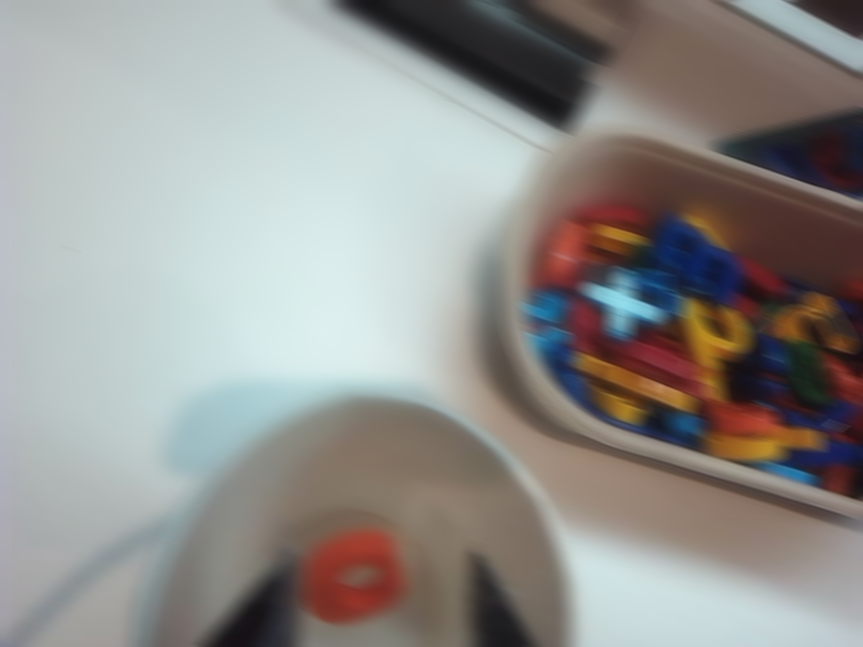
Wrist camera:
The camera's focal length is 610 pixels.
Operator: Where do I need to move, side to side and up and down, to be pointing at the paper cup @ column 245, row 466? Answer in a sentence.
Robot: In the wrist camera view, aligning the jaws with the paper cup @ column 245, row 466 takes a move of 2.7 cm left and 0.0 cm up.
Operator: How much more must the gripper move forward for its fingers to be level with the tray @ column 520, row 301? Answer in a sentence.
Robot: Measured along the approach axis, the fingertips are short of the tray @ column 520, row 301 by 9.3 cm.
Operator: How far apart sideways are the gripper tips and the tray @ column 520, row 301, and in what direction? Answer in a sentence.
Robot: For the fingers to line up with the tray @ column 520, row 301, the hand should shift 3.0 cm right.
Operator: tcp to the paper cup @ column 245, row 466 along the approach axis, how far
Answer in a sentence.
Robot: For the fingertips to be even with the paper cup @ column 245, row 466, the arm must advance 2.0 cm.
